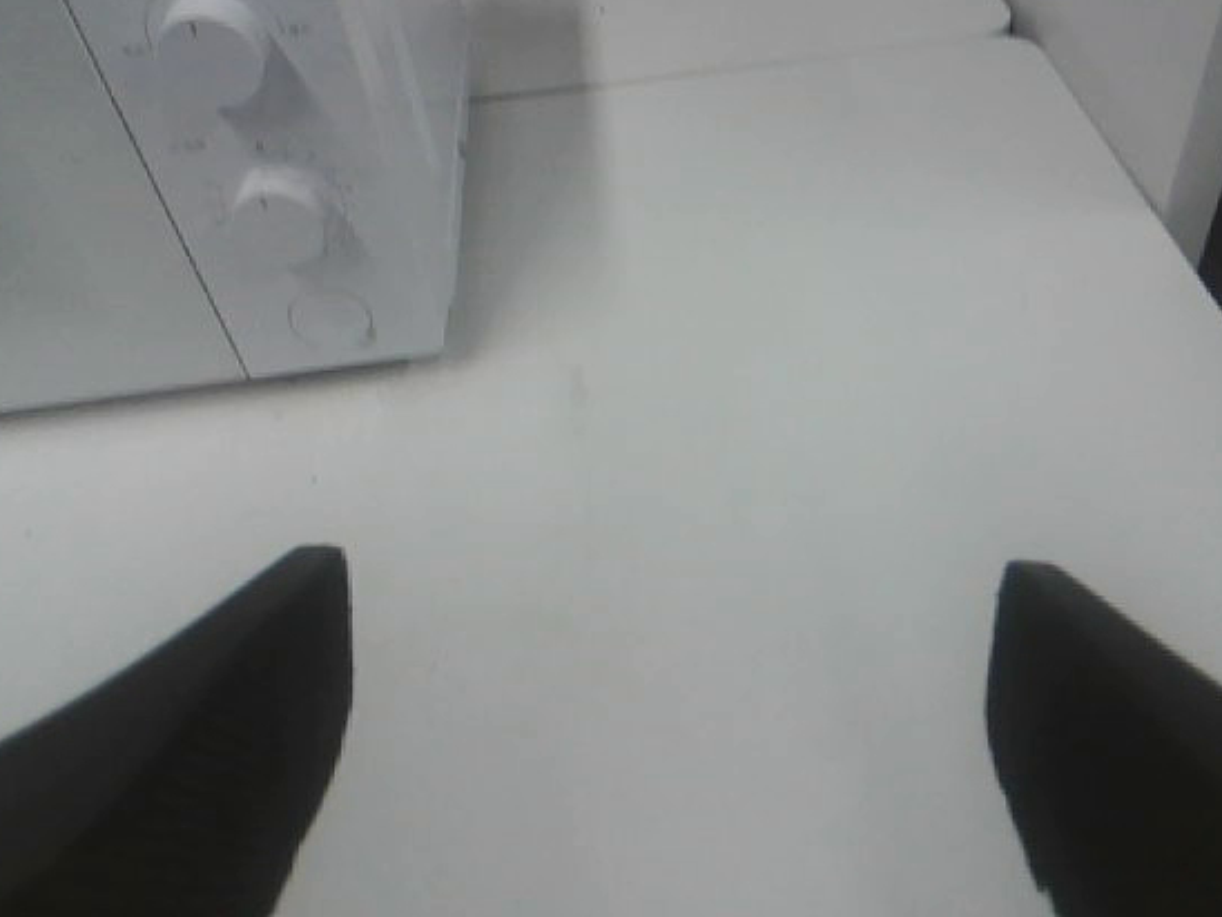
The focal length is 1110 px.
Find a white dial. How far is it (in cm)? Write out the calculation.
Location: (286, 208)
Endpoints: (262, 269), (303, 170)
Span in pixels = √((303 − 262)² + (269 − 170)²) = 107 px
True span ≈ 4.4 cm
Distance from the camera = focal length × true span ÷ span in pixels = 1110 × 4.4 ÷ 107 = 45.6 cm
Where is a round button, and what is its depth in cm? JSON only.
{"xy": [212, 41], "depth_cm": 37.8}
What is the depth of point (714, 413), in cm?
49.1
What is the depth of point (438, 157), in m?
0.527
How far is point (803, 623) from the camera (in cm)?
41.4
